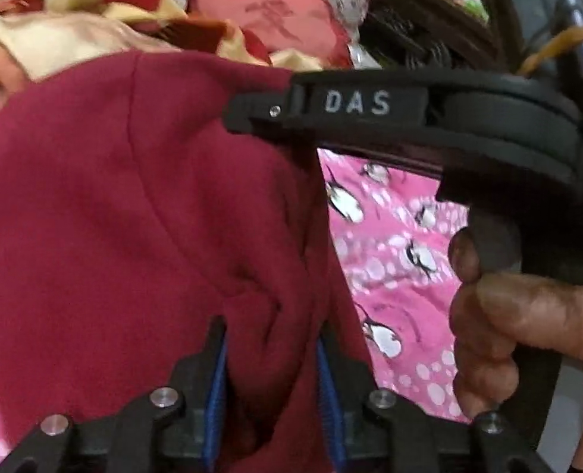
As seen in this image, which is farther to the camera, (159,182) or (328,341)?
(159,182)

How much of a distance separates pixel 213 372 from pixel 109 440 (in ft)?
0.108

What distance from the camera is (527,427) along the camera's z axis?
9.0 centimetres

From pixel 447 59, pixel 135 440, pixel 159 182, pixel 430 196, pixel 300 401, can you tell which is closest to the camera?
pixel 135 440

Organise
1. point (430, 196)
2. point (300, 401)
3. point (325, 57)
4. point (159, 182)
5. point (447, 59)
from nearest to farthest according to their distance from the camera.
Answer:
point (300, 401)
point (159, 182)
point (430, 196)
point (325, 57)
point (447, 59)

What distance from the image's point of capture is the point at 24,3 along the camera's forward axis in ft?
0.880

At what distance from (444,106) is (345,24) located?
1050 mm

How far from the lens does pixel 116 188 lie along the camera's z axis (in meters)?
0.123

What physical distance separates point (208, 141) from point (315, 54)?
69.3cm

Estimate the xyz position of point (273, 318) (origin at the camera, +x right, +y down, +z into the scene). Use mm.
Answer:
(-5, 25, 110)

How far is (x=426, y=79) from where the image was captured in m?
0.068

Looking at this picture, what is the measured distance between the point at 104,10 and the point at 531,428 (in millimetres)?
493

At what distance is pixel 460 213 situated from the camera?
1.838 ft

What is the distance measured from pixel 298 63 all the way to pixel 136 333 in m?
0.422

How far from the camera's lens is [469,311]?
10.3cm

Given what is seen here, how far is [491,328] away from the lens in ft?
0.313

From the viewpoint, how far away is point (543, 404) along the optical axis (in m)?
0.087

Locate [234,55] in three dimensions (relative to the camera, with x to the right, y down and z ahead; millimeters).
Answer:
(-55, -181, 330)

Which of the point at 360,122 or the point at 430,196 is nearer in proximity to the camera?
the point at 360,122

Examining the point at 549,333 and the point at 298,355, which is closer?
the point at 549,333

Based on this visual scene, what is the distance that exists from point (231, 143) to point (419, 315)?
271mm

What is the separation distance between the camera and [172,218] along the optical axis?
4.91 inches

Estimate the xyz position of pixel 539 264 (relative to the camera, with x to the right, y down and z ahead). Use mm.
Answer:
(73, 8, 89)
